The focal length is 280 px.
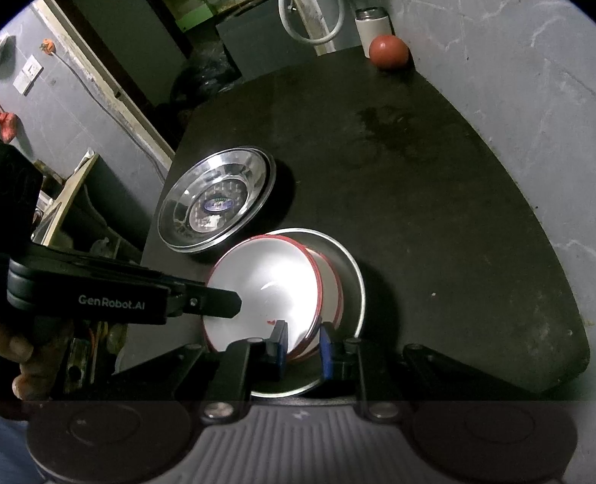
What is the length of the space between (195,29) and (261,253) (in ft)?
7.06

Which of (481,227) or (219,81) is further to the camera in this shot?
(219,81)

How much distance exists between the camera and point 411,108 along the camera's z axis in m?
0.34

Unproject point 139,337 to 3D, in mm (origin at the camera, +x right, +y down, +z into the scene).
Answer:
(-196, 115, 293)

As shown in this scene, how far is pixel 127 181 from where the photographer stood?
1.08 meters

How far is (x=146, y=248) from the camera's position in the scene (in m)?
0.38

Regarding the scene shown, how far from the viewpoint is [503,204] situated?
0.718ft

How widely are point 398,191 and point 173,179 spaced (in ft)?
1.24

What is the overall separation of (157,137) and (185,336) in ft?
3.28

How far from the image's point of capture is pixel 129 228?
4.229ft

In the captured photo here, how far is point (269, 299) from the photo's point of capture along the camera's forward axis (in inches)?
6.79

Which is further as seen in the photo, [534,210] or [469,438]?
[534,210]

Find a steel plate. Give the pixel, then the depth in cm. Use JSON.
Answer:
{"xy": [351, 277], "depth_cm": 17.0}

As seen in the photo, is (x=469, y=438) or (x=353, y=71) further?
(x=353, y=71)

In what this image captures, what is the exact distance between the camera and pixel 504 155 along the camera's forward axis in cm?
23.4

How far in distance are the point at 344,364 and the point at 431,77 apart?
1.468ft

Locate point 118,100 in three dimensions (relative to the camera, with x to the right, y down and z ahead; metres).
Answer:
(-0.657, -0.532, 0.784)

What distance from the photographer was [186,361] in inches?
2.91
